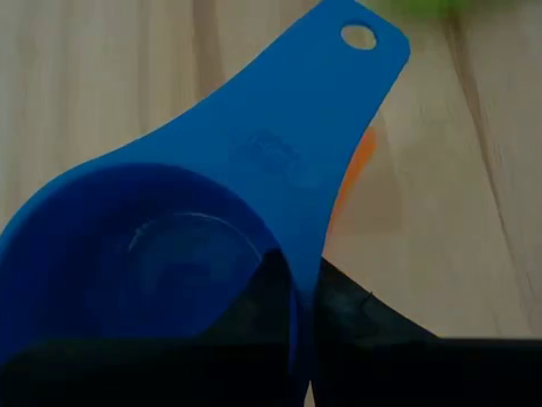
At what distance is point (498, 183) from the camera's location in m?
0.178

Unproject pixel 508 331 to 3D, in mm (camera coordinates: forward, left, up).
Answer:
(159, -104, -56)

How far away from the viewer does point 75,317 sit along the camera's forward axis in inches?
4.20

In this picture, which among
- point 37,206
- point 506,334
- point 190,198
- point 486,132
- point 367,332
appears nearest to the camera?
point 367,332

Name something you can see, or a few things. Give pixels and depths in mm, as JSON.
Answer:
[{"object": "blue measuring cup", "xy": [146, 273], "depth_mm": 121}]

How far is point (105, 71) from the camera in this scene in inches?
7.33

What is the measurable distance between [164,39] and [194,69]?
0.083 ft

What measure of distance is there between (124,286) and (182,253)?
2.1 cm

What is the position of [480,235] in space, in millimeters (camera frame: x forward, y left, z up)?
(171, -98, -15)

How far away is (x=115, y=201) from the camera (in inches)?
4.15

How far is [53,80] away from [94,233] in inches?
4.63

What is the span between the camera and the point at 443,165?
0.590 feet

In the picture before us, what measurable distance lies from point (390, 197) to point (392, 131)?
0.035 m

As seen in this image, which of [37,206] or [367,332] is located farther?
[37,206]

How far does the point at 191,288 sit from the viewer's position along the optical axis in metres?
0.121

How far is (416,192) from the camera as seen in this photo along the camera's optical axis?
17.5cm

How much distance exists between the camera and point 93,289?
113 mm

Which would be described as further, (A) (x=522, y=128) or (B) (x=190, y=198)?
(A) (x=522, y=128)
